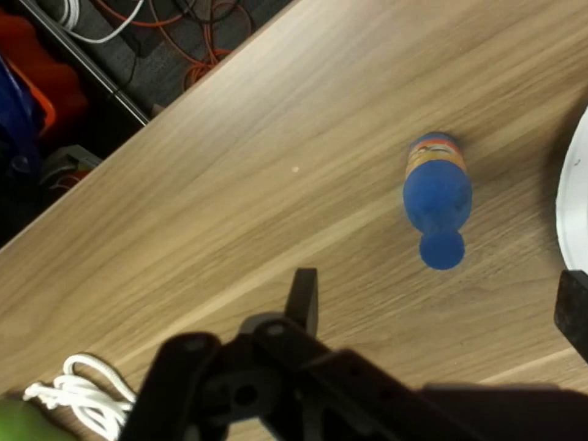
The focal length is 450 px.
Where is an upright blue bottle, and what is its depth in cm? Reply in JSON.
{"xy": [437, 193], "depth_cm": 19.5}
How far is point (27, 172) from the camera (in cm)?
117.0
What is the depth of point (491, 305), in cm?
30.7
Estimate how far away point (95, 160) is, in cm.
135.9
